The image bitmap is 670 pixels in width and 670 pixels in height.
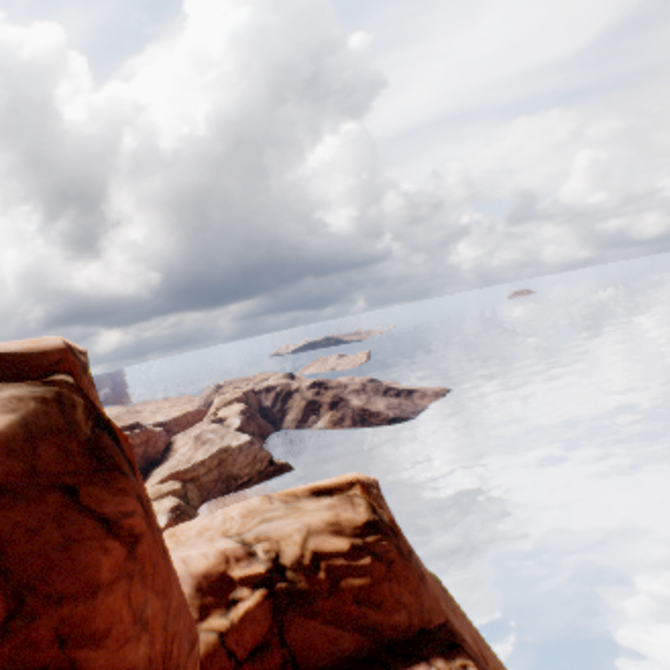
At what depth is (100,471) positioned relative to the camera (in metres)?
9.01

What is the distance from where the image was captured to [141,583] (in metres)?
8.32

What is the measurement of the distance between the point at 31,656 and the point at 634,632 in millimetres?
50883

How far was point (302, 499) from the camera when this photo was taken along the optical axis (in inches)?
1086

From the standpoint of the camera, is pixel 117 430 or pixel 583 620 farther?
pixel 583 620

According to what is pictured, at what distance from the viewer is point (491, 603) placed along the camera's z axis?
5454 cm

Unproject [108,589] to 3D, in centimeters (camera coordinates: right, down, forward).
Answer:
(-291, 328, 776)

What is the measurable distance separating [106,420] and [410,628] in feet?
56.3

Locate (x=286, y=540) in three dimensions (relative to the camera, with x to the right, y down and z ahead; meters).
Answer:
(-1.99, 7.84, 23.96)

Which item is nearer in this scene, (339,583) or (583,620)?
(339,583)

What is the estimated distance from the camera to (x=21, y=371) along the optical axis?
999cm

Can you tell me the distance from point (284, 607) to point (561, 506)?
190 feet

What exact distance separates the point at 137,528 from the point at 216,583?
13.6m

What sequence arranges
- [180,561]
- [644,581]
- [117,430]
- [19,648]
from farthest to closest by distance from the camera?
[644,581] → [180,561] → [117,430] → [19,648]

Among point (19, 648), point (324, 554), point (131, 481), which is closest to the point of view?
point (19, 648)

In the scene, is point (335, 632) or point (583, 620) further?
point (583, 620)

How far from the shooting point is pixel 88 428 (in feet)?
31.5

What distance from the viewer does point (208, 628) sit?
744 inches

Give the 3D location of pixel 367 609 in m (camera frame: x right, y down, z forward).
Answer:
(0.96, 9.81, 22.85)

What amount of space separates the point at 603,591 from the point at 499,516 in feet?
61.1

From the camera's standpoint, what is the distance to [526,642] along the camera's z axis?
48.6m

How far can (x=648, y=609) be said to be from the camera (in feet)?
167

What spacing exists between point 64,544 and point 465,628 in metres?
27.3
